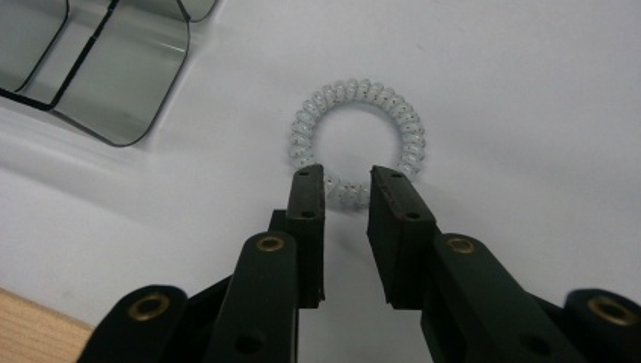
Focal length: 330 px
From the lens, the surface at (375, 330) is about 12 cm away.
From the lens, the surface at (378, 336) is about 12 cm away.
From the camera's viewpoint, the farther of the surface at (29, 80) and the surface at (83, 295) is the surface at (29, 80).
